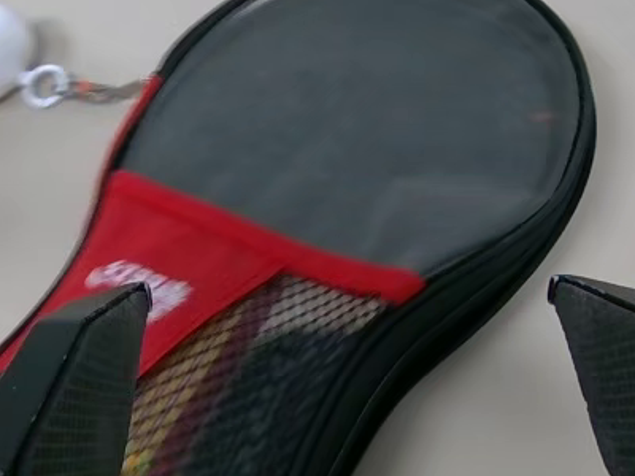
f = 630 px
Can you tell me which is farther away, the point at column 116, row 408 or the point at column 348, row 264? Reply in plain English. Looks like the point at column 348, row 264.
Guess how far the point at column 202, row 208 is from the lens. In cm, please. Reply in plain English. I'd say 23.1 centimetres.
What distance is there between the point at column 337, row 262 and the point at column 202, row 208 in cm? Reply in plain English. About 5.5 centimetres.
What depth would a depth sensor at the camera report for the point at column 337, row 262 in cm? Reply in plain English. Approximately 21.4 centimetres.
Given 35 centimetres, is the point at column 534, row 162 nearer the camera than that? yes
